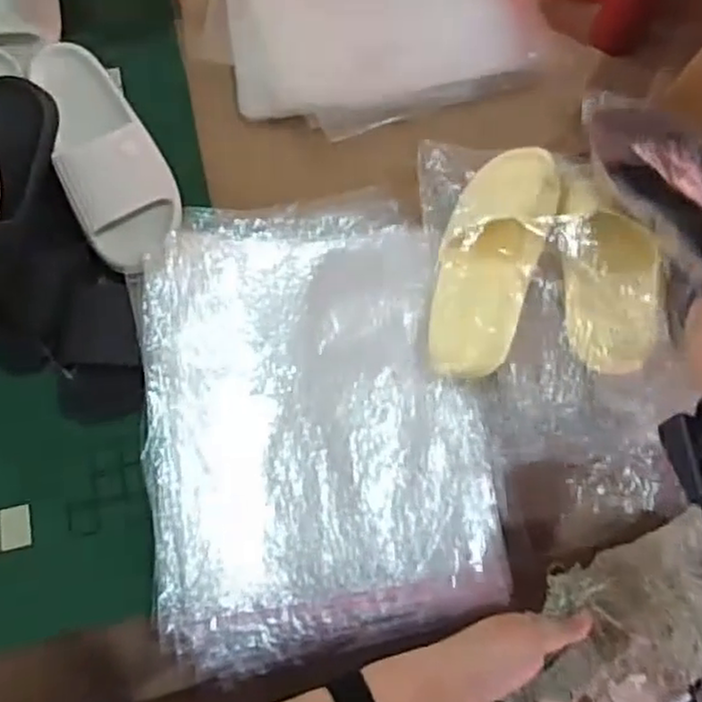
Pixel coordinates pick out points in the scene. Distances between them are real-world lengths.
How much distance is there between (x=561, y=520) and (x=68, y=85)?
667 mm

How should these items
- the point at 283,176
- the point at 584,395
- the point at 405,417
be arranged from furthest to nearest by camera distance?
the point at 283,176 → the point at 405,417 → the point at 584,395

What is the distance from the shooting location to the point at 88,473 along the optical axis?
70.2 cm

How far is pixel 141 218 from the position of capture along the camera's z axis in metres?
0.713

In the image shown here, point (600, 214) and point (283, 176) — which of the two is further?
point (283, 176)

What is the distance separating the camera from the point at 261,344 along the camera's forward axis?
72.7 centimetres

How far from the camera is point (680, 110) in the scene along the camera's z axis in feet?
2.398

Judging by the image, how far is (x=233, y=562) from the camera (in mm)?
669

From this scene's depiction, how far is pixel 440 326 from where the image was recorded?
710 millimetres

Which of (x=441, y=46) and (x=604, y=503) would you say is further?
(x=441, y=46)

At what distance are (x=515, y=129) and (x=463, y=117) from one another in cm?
6.5

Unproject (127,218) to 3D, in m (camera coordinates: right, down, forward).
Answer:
(-0.228, -0.135, 0.705)

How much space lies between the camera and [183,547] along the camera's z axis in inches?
25.95

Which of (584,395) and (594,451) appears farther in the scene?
(594,451)

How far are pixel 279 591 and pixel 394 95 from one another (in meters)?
0.559

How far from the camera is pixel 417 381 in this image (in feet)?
2.388

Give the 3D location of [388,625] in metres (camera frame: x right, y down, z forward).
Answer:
(0.034, 0.251, 0.672)

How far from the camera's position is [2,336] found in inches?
27.15

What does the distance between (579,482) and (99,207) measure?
55.7cm

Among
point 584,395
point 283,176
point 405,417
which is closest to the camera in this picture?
point 584,395

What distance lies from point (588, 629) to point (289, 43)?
2.178ft

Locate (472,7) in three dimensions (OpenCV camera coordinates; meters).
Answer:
(0.153, -0.431, 0.859)

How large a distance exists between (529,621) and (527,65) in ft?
2.074
